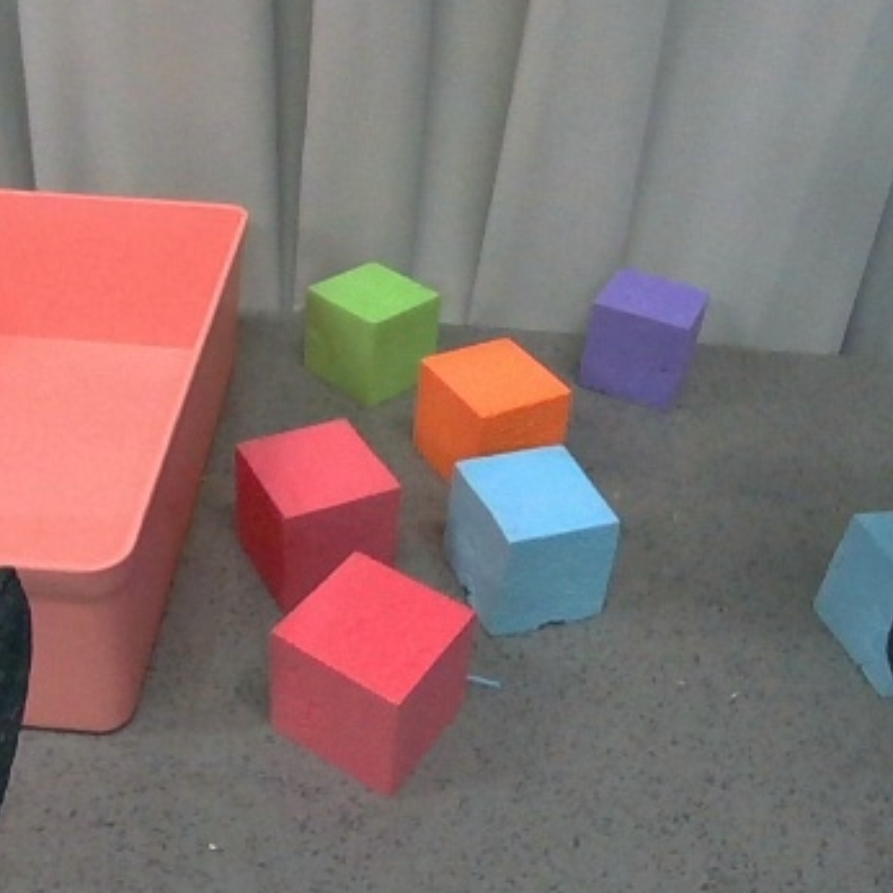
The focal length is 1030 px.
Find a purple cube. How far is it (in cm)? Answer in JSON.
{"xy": [649, 316], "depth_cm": 63.0}
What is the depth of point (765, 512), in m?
0.574
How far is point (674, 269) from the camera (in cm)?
70.2
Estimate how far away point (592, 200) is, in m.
0.665
